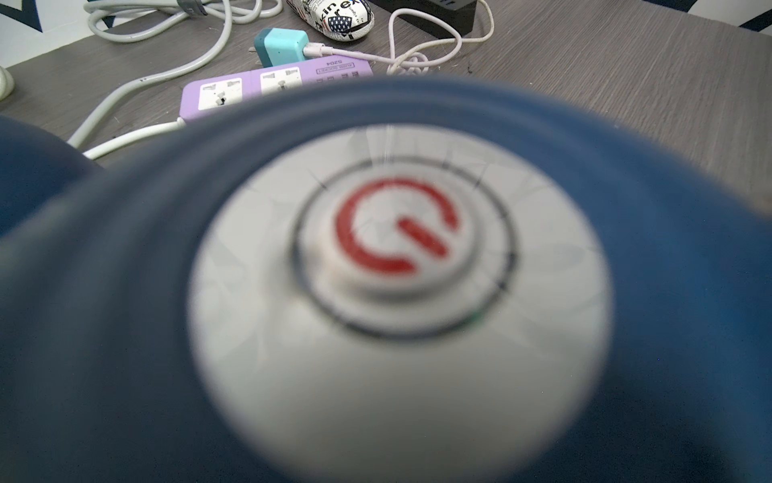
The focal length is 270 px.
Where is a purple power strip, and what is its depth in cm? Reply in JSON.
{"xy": [207, 94], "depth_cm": 21.9}
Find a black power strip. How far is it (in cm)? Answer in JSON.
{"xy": [459, 17], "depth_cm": 30.6}
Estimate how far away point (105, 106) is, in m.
0.25
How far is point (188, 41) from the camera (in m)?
0.32
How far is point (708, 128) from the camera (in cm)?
24.3
